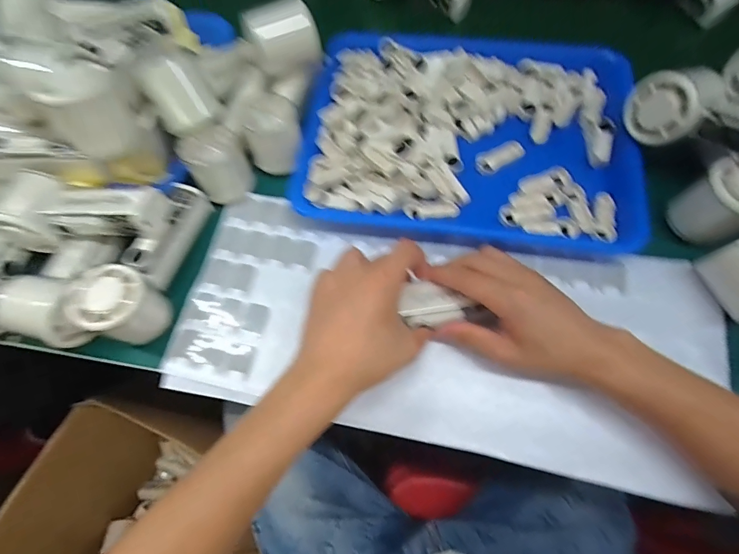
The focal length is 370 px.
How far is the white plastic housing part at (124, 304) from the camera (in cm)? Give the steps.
Opposite edges: (67, 287), (173, 318)
Physical size ≈ 9.7 cm
Apparent size = √((173 - 67)² + (318 - 287)²) = 110 px
Depth = focal length × physical size / apparent size = 370 × 9.7 / 110 = 32.6 cm
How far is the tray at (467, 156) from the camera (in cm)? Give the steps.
Opposite edges: (302, 126), (641, 156)
Physical size ≈ 36.0 cm
Apparent size = √((641 - 302)² + (156 - 126)²) = 340 px
Depth = focal length × physical size / apparent size = 370 × 36.0 / 340 = 39.2 cm
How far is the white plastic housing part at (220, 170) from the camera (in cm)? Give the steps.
Opposite edges: (198, 132), (242, 198)
Physical size ≈ 8.0 cm
Apparent size = √((242 - 198)² + (198 - 132)²) = 79 px
Depth = focal length × physical size / apparent size = 370 × 8.0 / 79 = 37.5 cm
